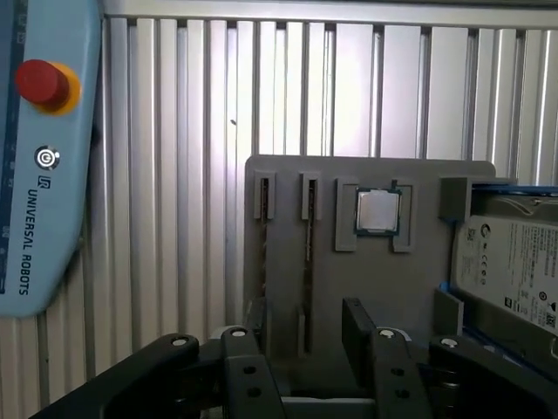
- As seen in the photo, which lies farther from the camera: the ram at pixel x=307, y=263 or the point at x=379, y=360? Answer in a sentence.
- The farther one is the ram at pixel x=307, y=263.
- Now find how far the grey parts tray at pixel x=366, y=289 is from the ram at pixel x=307, y=263. Round it. Tell me briefly.
- Straight line: 5 cm.
- From this vantage point, how far off is the grey parts tray at pixel x=366, y=289? Round it. Answer in a sentence.
- The camera is 29 cm from the grey parts tray at pixel x=366, y=289.
- Give me the direct distance from the point at x=129, y=74 to the point at x=379, y=360. Round it. Answer in a sentence.
- The distance is about 28 cm.
- What distance is there between the point at x=210, y=97 and the point at x=206, y=205? Round it. Tell me briefly.
- Approximately 9 cm.
- how far away is the point at x=206, y=205 from the camera in this shot
Round it. Tell me briefly.
- Looks like 29 cm.
- Report the depth value at the point at x=445, y=219. Round it. Answer in a sentence.
- The camera is 28 cm from the point at x=445, y=219.
- Report the depth value at the point at x=2, y=62. Round it. Answer in a sentence.
- I'd say 24 cm.
